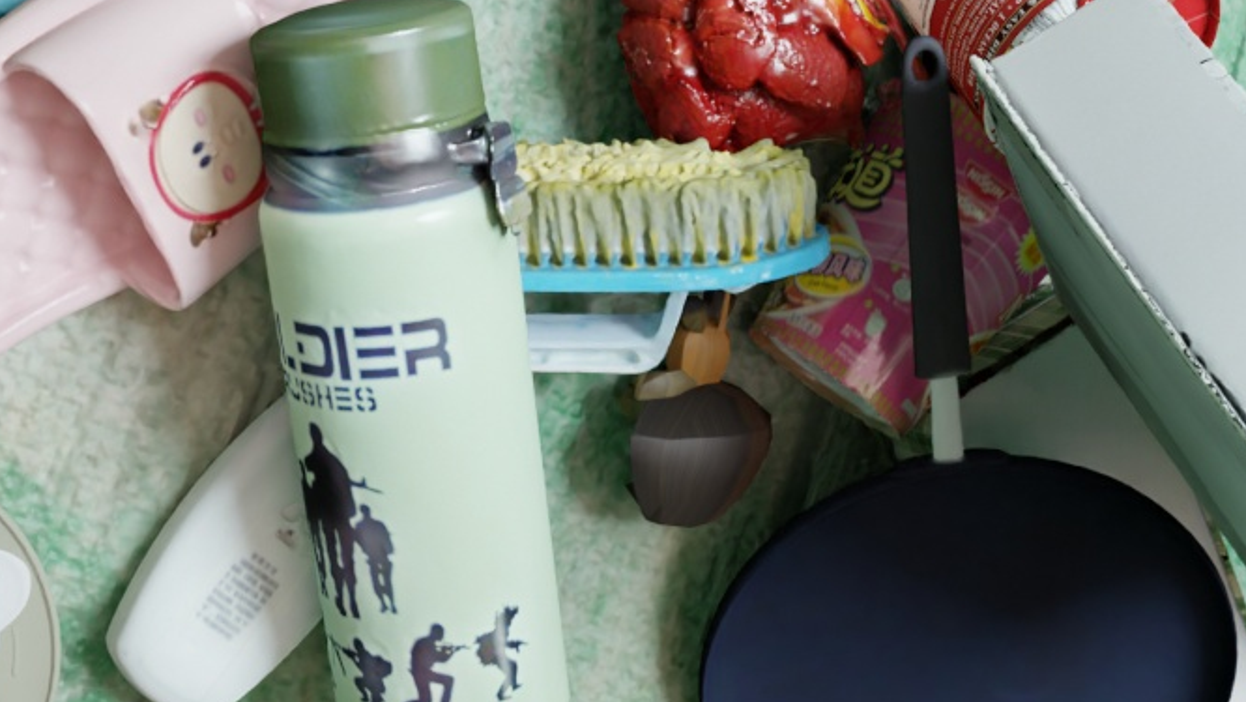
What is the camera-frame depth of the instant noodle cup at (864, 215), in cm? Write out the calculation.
Opposite edges: (976, 117), (821, 396)
True span parallel to the image plane ≈ 11.9 cm
Apparent span = sqrt((976 - 821)^2 + (396 - 117)^2) = 319 px
Focal length ≈ 1720 px
Depth = focal length * true span / apparent span = 1720 * 11.9 / 319 = 64.2 cm
